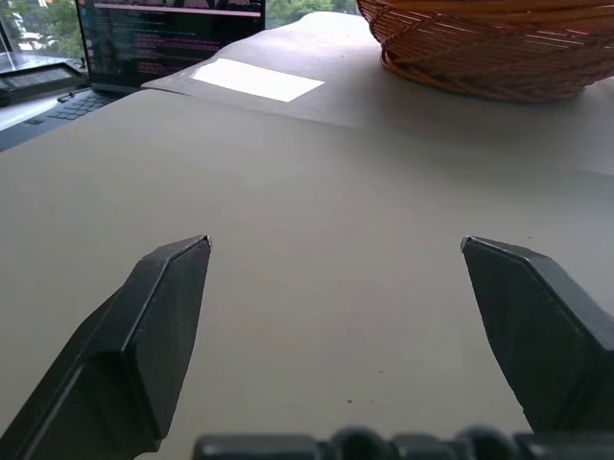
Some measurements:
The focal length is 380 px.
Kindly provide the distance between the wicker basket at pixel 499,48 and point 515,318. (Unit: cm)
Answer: 25 cm
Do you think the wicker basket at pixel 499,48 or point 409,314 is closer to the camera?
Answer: point 409,314
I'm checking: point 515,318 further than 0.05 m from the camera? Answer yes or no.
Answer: yes
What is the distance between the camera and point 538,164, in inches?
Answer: 9 in
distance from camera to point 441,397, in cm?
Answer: 11 cm
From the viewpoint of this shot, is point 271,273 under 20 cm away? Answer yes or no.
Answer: yes
